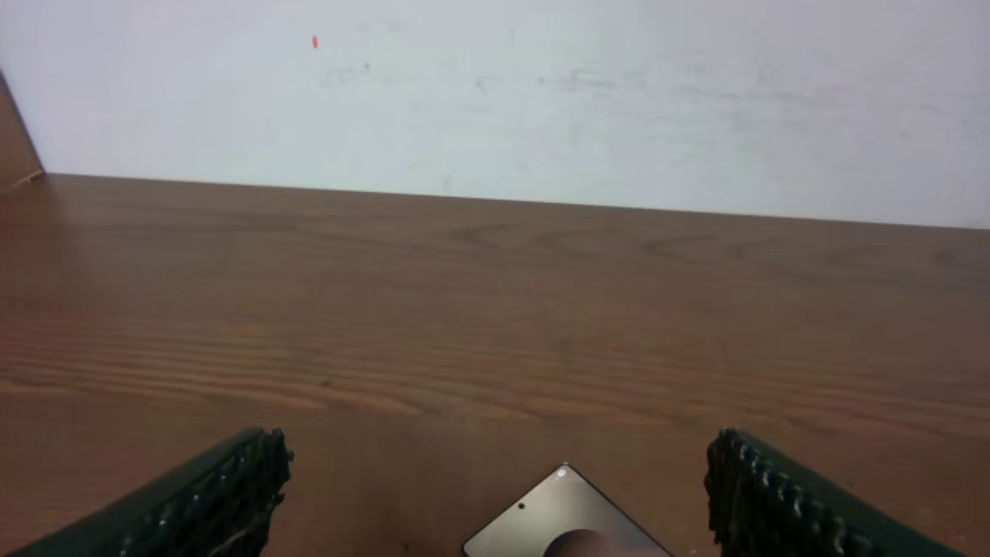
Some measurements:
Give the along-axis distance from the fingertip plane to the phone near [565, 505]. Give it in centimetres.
10.9 centimetres
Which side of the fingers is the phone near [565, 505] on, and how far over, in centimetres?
3.5 centimetres right
